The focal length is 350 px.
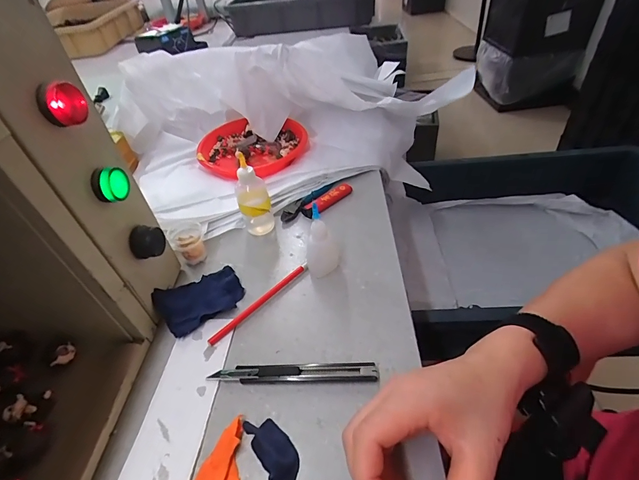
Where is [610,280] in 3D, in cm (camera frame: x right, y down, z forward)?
(25.5, 3.6, 30.3)

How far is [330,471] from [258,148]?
488 mm

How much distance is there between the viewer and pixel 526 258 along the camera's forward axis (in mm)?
679

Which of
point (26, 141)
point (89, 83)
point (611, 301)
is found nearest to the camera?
point (26, 141)

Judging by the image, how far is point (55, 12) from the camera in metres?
1.515

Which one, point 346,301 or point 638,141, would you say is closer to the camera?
point 346,301

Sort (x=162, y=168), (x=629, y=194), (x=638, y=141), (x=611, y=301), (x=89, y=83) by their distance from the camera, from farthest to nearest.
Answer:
(x=89, y=83)
(x=638, y=141)
(x=629, y=194)
(x=162, y=168)
(x=611, y=301)

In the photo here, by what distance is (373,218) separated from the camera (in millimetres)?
463

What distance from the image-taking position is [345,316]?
13.59 inches

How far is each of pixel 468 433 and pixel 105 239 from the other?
0.991 feet

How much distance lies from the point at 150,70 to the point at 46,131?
44.3cm

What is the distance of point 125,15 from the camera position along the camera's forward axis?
1.475 meters

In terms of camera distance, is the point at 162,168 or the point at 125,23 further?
the point at 125,23

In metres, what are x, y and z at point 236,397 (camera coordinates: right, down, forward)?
(-0.070, 0.134, 0.295)

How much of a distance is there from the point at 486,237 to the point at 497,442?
1.986 ft

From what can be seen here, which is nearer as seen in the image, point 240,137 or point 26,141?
point 26,141

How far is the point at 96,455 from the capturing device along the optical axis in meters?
0.263

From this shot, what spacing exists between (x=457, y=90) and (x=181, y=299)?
0.578m

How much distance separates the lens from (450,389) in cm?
21.7

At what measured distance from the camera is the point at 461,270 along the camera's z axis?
66.6cm

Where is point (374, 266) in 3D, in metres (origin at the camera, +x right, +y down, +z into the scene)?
(0.062, 0.030, 0.392)

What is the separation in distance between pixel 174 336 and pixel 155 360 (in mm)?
26

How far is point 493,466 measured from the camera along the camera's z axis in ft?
0.657
